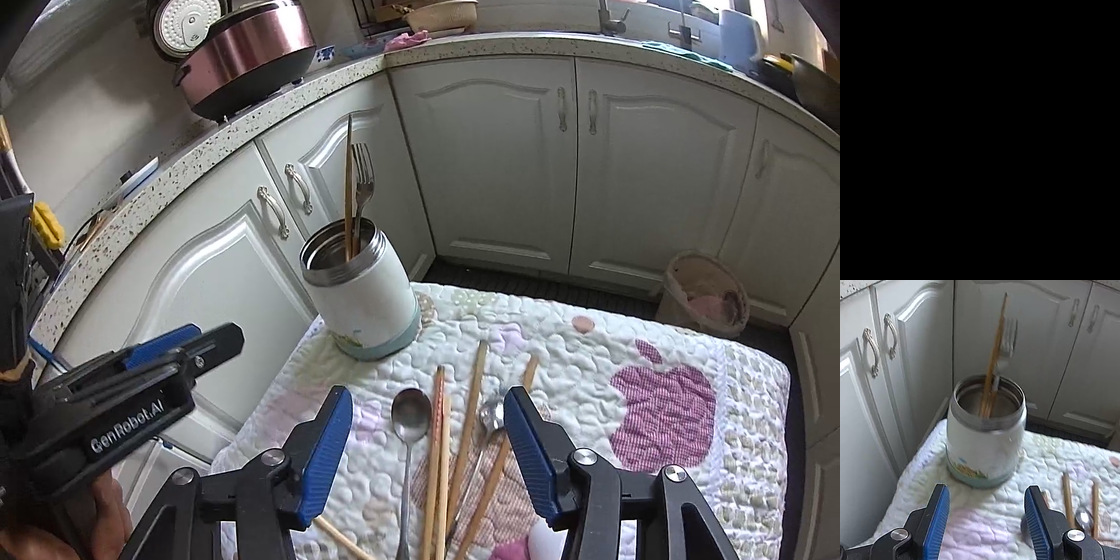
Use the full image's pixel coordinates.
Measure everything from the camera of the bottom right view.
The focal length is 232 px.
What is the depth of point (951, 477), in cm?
32.9
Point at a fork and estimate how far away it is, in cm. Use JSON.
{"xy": [1009, 342], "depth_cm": 27.3}
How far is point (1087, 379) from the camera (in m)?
0.844
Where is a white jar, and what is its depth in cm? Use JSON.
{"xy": [984, 431], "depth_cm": 24.3}
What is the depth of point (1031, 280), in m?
0.613
